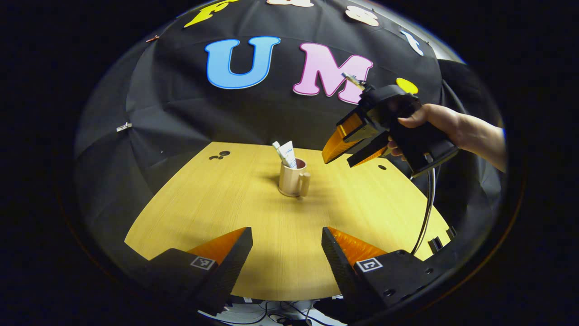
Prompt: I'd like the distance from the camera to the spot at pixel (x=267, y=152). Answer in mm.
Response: 688 mm

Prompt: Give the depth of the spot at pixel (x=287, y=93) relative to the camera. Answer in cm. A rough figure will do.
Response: 56 cm

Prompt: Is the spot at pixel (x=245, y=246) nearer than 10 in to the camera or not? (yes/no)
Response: yes

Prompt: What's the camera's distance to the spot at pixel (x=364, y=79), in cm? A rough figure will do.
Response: 50 cm

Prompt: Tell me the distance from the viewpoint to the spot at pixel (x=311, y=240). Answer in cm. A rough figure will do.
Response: 29 cm

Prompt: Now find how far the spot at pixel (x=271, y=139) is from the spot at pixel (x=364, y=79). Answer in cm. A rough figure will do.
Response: 60 cm

